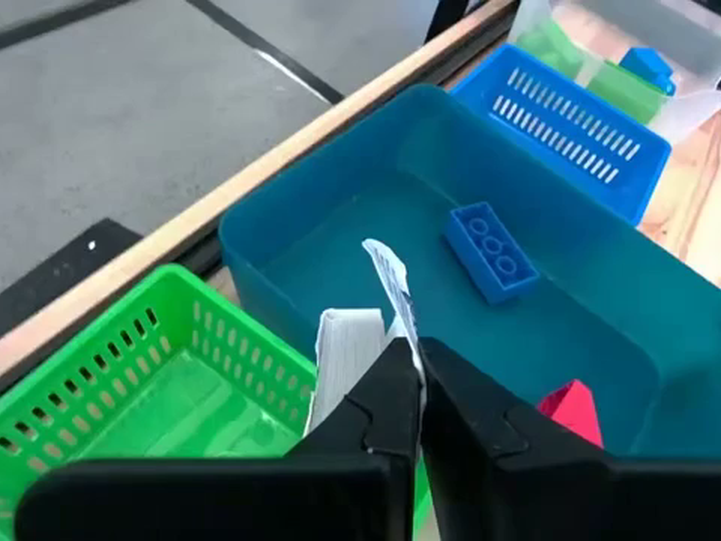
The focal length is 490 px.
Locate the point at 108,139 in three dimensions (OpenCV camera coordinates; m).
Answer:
(-0.708, -0.371, 1.389)

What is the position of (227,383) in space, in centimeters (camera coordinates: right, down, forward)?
(-6.6, 5.7, 24.6)

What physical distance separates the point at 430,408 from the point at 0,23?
198.1 cm

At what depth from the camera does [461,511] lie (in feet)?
0.233

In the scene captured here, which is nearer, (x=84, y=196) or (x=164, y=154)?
(x=84, y=196)

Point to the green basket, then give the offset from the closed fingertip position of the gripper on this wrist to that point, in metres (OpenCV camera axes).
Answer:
(117, 406), offset (-0.126, 0.043, 0.118)

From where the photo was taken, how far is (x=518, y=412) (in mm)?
70

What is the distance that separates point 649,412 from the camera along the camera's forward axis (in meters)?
0.294

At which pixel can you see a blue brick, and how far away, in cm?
(493,251), 31.4 cm

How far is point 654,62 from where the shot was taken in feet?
1.533

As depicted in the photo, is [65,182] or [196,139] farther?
[196,139]

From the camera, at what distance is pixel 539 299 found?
1.069 feet

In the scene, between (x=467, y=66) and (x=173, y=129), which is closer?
(x=467, y=66)

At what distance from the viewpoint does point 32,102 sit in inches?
54.93

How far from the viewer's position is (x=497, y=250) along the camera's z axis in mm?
312

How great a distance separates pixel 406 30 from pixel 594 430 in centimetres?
205.6

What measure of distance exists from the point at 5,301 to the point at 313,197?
1.665 feet

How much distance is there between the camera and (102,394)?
216mm

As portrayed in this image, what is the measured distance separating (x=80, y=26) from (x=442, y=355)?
6.360 feet
